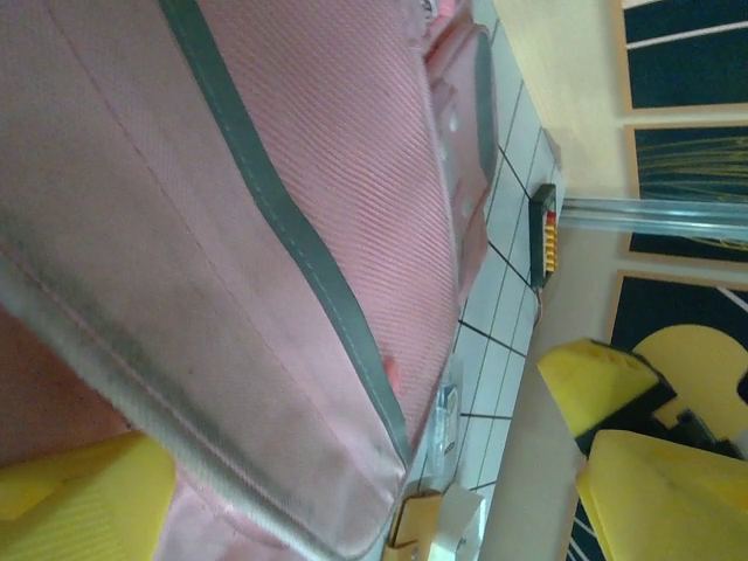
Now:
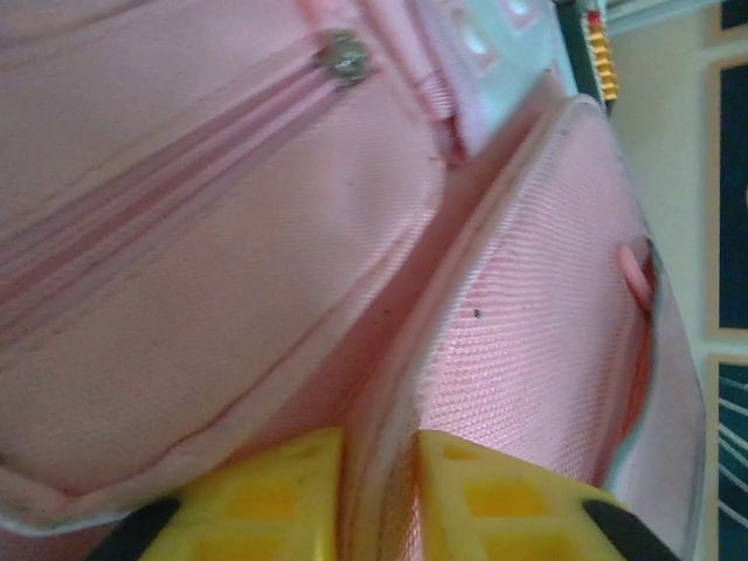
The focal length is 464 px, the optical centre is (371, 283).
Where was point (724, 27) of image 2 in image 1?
[630, 249]
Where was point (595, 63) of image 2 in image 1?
[545, 244]
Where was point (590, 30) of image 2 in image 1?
[547, 223]
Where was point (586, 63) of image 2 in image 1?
[539, 243]
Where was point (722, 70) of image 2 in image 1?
[625, 277]
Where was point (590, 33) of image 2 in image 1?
[547, 225]
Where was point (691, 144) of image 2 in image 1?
[596, 319]
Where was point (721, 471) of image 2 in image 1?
out of view
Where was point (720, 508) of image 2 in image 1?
out of view
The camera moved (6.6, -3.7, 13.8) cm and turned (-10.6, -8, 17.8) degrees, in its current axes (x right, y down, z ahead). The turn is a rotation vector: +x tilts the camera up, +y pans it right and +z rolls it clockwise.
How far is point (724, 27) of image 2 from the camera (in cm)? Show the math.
Match in image 1: (630, 249)
Lens distortion: small
Corrected for the turn = (630, 249) rotated by (10.6, 8, -17.8) degrees = (697, 52)
Parallax in x = 697 - 724 = -27 px
Pixels from centre = 697 - 371 = 326 px
Depth = (focal length × move right - pixels from centre × move ahead) / parallax = (464 × 6.6 - 326 × 13.8) / (-27) = (3062.4 - 4498.8) / (-27) = -1436.4 / (-27) = 53.2 cm
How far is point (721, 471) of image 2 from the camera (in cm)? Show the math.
Match in image 1: out of view, so can't triangulate
Depth ≈ 56.5 cm
